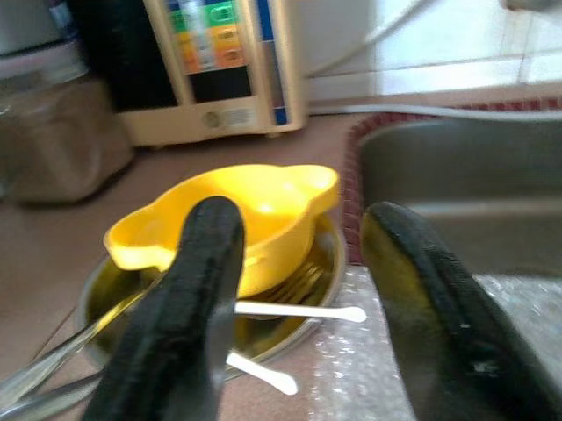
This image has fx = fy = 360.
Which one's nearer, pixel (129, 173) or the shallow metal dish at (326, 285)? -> the shallow metal dish at (326, 285)
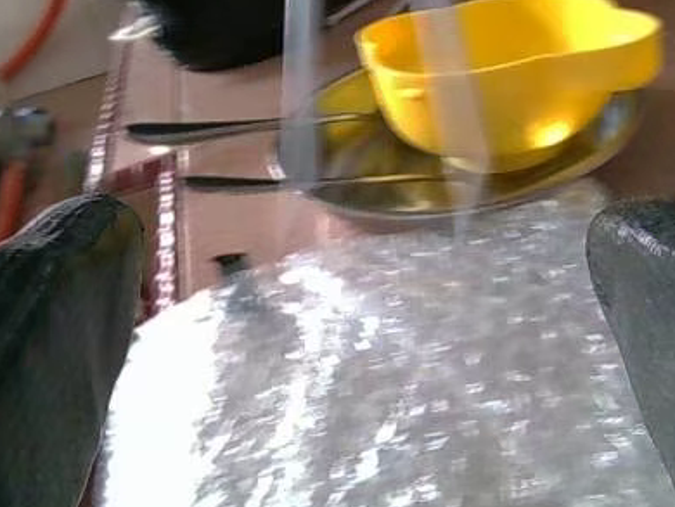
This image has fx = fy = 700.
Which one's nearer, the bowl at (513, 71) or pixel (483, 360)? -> pixel (483, 360)
